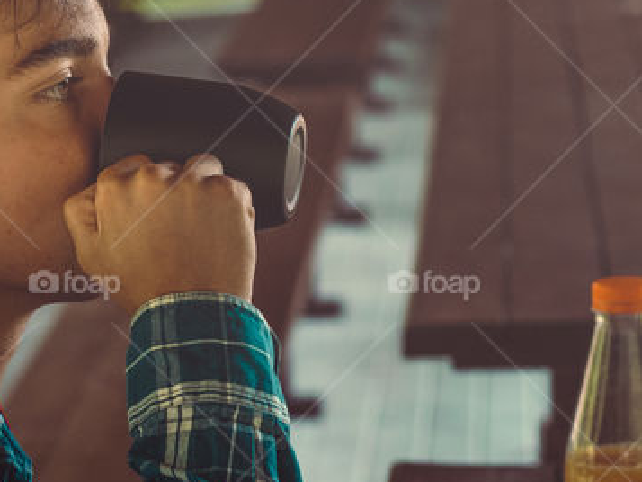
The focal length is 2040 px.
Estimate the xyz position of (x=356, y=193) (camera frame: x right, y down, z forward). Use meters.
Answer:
(0.12, -0.15, 6.54)

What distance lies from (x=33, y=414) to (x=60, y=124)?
6.63ft

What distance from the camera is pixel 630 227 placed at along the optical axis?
2830 mm

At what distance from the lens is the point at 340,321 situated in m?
5.28

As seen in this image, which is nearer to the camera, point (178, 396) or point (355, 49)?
point (178, 396)

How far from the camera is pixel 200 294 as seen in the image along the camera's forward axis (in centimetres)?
119

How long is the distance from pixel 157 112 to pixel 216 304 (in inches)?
4.8

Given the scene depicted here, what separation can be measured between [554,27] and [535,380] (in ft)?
2.80

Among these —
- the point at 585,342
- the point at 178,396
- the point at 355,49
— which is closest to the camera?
the point at 178,396

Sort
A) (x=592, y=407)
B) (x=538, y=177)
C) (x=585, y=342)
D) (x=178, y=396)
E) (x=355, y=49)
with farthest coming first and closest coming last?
(x=355, y=49)
(x=538, y=177)
(x=585, y=342)
(x=592, y=407)
(x=178, y=396)

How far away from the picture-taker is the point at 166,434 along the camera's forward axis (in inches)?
45.2

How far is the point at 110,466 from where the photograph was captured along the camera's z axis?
2915 millimetres

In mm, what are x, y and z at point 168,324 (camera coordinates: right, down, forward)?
(-88, 48, 1182)

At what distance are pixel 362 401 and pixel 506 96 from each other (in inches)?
41.7

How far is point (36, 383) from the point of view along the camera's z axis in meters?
3.42

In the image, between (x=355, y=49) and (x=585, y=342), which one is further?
(x=355, y=49)

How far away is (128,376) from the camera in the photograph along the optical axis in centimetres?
119

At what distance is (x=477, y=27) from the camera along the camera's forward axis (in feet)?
15.7

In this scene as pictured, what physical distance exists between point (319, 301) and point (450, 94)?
1492mm

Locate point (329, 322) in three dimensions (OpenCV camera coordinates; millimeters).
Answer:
(23, 211, 5261)

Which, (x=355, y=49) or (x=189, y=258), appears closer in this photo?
(x=189, y=258)

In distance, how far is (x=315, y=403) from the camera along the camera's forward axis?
460 cm

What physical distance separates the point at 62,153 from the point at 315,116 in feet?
11.7
